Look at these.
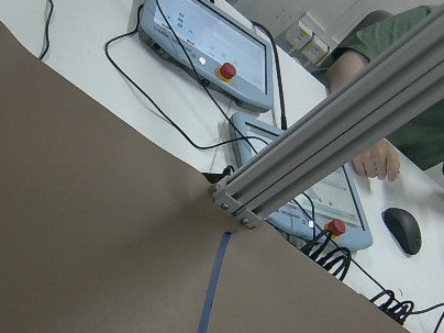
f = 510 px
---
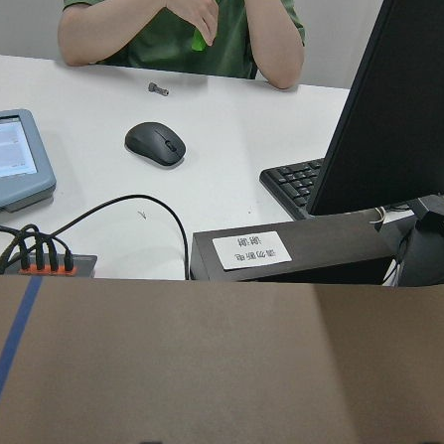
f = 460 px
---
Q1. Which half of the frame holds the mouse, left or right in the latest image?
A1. left

